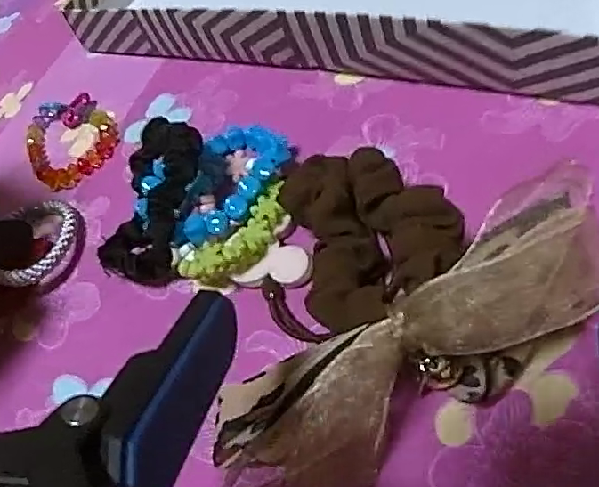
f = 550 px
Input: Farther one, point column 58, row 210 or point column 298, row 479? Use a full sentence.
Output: Measured from the camera, the farther of point column 58, row 210 and point column 298, row 479 is point column 58, row 210.
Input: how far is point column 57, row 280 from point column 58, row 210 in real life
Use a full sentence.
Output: The distance of point column 58, row 210 from point column 57, row 280 is about 0.038 meters.
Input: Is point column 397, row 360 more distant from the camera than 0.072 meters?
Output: yep
